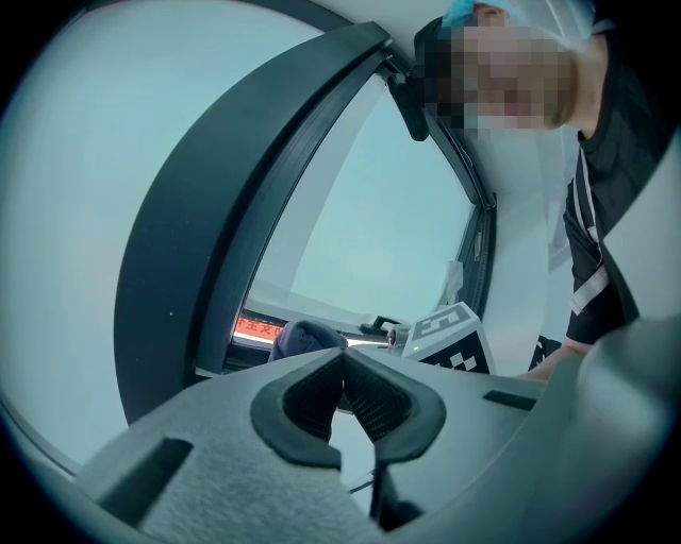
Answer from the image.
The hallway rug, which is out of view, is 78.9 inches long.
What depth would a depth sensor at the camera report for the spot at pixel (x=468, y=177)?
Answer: Around 54.0 cm.
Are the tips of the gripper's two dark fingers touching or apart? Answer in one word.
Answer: Touching
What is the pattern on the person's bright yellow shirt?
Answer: The shirt is black, not yellow.
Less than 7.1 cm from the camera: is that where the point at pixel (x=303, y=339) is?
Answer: No.
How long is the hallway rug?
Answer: 78.9 inches
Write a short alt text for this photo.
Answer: A fisheye view past a gripper shows a person in dark clothing beside a large window.
